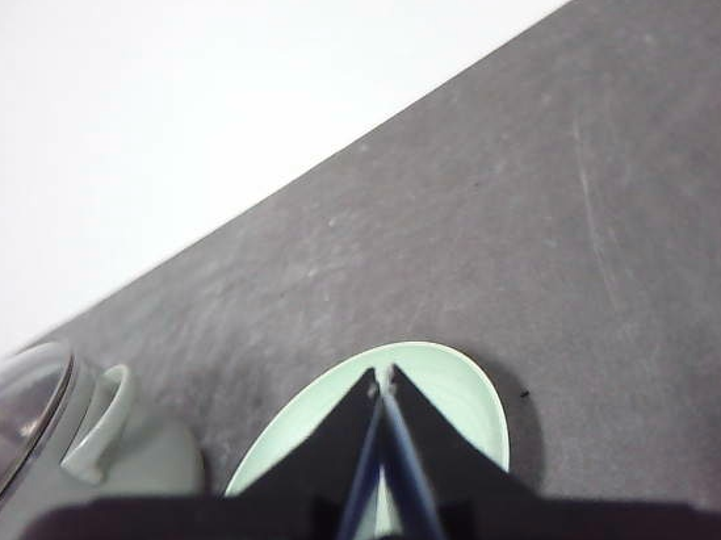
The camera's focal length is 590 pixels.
**To group a napkin with the steamer at pixel x=125, y=447, which side of the photo, left or right, should it be placed on?
(A) right (B) left**
B

**In the camera image, if the gripper moves a little to the right, is it moving away from or toward the steamer at pixel x=125, y=447?
(A) toward (B) away from**
B

